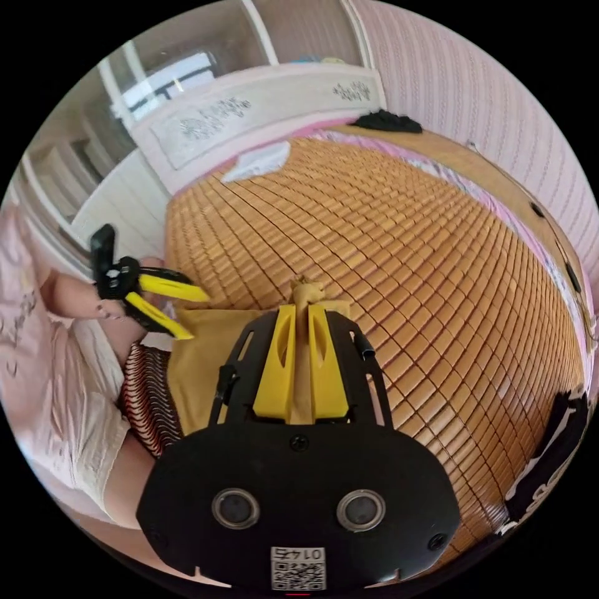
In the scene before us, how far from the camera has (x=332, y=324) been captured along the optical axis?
9.7 cm

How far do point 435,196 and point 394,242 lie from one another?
25.2cm

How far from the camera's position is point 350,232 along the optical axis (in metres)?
0.306

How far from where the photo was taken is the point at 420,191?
336 millimetres

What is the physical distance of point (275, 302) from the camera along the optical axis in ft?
0.864

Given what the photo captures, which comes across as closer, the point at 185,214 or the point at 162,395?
the point at 162,395

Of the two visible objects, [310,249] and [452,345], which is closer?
[452,345]

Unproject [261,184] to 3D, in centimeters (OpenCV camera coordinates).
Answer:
(-12.5, -37.3, 46.1)

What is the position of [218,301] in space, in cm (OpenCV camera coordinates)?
(-14.6, -0.6, 28.6)

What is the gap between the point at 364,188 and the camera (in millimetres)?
363

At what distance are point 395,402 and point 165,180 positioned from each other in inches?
49.94

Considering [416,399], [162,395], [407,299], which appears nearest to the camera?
[416,399]

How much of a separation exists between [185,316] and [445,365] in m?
0.420

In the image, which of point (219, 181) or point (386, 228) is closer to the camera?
point (386, 228)

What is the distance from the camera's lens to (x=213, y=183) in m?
0.567

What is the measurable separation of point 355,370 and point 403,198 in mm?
441

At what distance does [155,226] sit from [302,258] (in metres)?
1.236

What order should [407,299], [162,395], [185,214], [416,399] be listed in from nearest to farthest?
[416,399] < [407,299] < [162,395] < [185,214]

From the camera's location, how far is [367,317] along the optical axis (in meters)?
0.229

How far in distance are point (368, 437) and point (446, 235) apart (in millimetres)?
397

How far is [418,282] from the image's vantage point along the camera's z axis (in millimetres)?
241

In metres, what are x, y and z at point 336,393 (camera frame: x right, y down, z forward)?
(0.014, 0.035, 0.064)

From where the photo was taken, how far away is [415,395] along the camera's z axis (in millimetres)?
171
